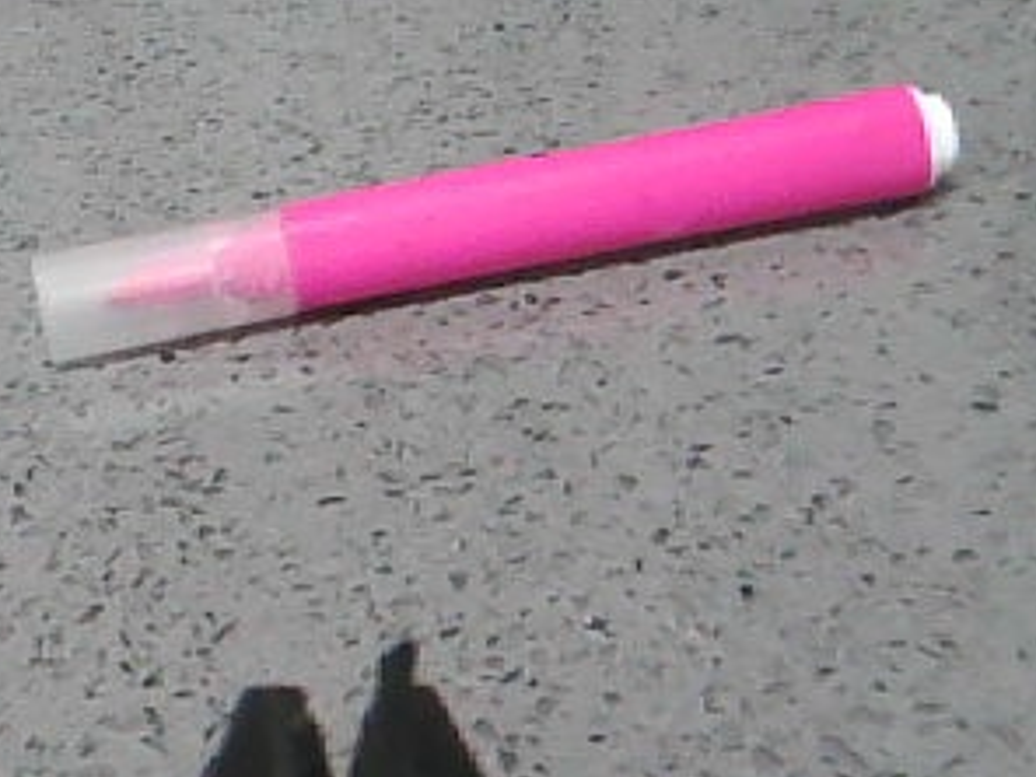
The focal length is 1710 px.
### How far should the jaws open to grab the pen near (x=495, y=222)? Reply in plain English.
The pen near (x=495, y=222) has a width of 0.6 inches.

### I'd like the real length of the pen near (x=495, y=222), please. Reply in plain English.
From one end to the other, the pen near (x=495, y=222) is roughly 5.1 inches.

